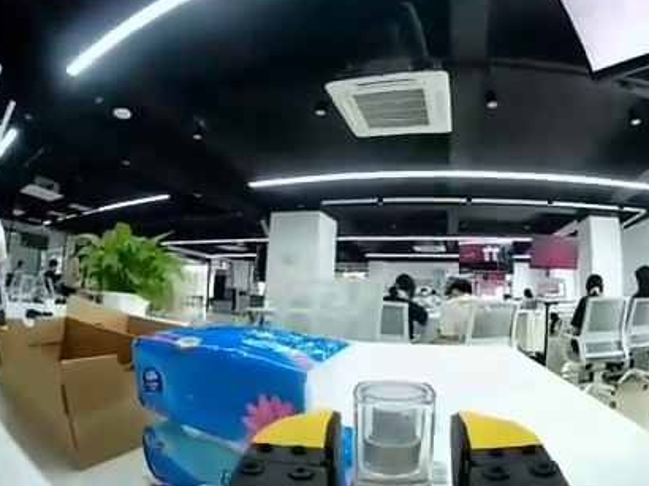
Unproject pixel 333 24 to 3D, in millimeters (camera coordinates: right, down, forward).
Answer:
(-12, -1619, 2098)

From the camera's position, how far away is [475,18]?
1828 mm

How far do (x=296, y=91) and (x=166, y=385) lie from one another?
3100 millimetres

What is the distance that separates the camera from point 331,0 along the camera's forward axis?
187.9 centimetres

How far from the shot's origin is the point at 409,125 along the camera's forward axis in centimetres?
289.5

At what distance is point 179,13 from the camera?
6.316ft

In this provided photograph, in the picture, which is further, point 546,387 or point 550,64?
point 550,64

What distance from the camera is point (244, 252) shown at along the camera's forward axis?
5.59 metres

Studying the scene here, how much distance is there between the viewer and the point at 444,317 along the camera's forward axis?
2.56m

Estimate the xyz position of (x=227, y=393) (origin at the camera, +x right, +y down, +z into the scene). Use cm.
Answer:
(-5.7, 8.1, 16.6)

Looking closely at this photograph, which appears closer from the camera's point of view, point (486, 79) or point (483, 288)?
point (486, 79)

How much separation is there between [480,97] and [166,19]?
2831 mm

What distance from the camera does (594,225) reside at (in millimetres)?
4277

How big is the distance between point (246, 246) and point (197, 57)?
3590mm

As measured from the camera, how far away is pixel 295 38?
225.4 centimetres

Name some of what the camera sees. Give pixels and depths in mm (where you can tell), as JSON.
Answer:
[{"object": "cardboard box", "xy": [65, 377]}, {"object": "bench", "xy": [595, 417], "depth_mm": 270}, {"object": "clear cap", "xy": [394, 431]}, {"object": "potted plant", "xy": [130, 266], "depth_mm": 871}]

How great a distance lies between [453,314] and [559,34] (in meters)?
2.46

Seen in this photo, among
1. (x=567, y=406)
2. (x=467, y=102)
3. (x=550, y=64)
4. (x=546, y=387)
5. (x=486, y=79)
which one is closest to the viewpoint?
(x=567, y=406)
